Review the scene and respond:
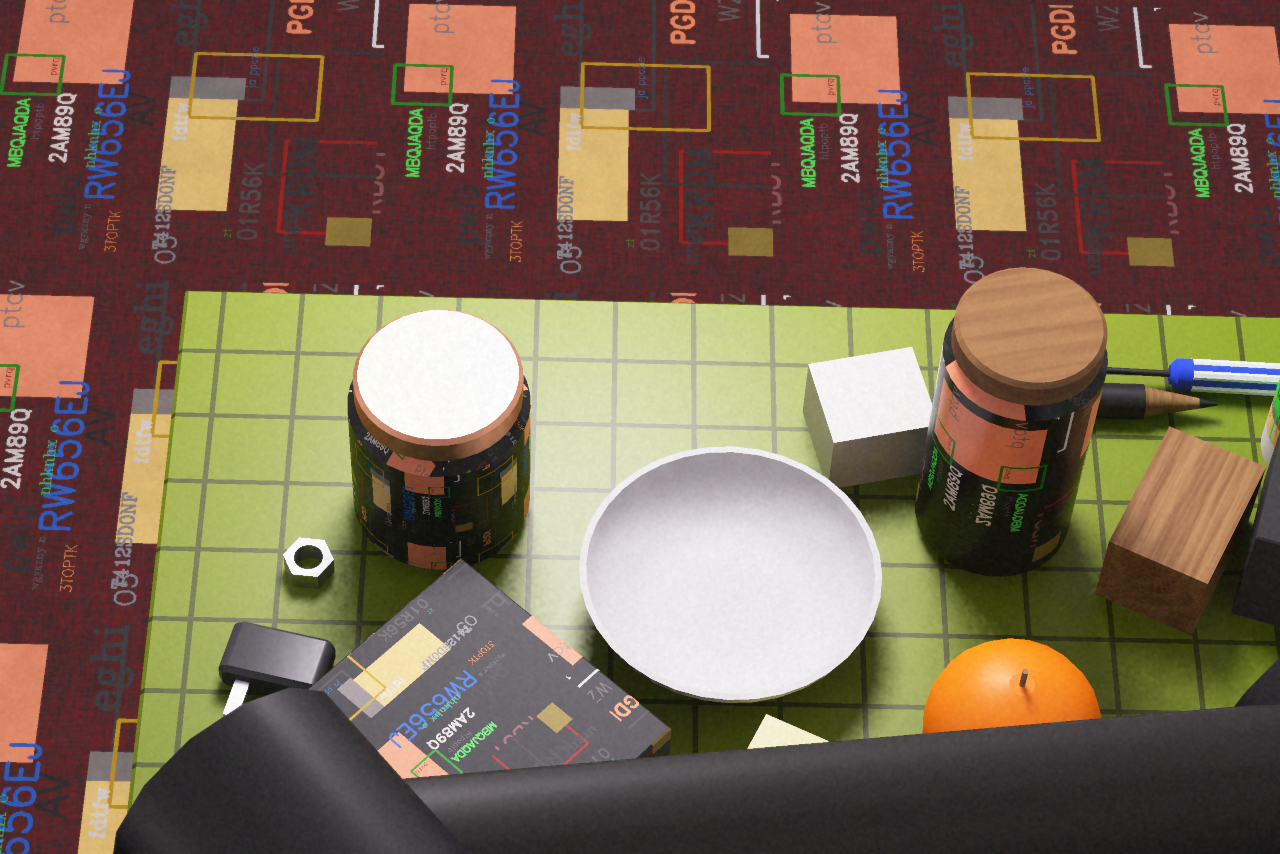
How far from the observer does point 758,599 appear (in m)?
1.431

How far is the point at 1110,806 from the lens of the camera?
3.052 ft

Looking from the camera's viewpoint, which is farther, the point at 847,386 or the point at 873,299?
the point at 873,299

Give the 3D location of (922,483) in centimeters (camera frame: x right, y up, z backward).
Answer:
(12.3, -2.5, -143.4)

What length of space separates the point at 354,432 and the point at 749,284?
1.113m

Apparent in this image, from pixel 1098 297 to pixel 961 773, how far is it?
1.602m

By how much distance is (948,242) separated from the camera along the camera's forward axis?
250.6 centimetres

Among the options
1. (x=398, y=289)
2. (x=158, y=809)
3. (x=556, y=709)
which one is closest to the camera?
(x=158, y=809)

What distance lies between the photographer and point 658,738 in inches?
52.58

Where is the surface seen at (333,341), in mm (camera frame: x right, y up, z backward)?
(-141, 39, -1511)

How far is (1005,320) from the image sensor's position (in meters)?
1.350

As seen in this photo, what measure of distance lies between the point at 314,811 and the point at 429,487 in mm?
585

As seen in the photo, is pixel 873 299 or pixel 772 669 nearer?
pixel 772 669

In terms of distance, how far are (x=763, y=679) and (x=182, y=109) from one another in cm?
127.9

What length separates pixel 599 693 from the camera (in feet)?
4.419

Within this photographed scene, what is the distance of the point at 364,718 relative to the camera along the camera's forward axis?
133.7 cm

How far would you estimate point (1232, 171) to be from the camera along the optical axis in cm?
255.7
